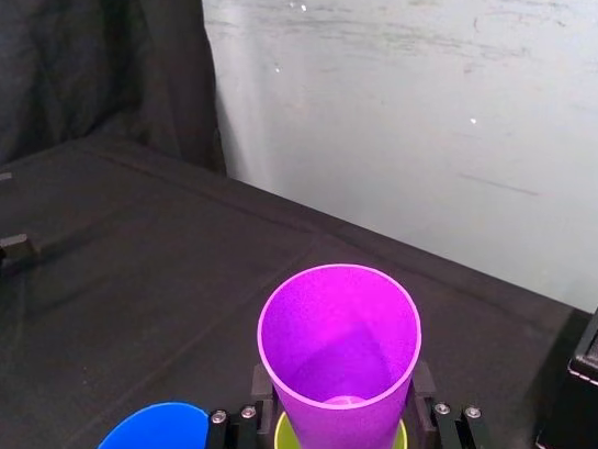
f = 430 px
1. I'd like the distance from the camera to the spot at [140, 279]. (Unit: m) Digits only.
0.455
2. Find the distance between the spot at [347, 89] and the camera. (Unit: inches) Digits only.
29.5
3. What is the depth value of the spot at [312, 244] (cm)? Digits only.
47.7
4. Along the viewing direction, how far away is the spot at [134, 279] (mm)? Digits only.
456
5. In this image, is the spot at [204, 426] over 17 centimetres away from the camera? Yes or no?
Yes.
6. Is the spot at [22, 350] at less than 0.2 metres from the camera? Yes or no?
No.
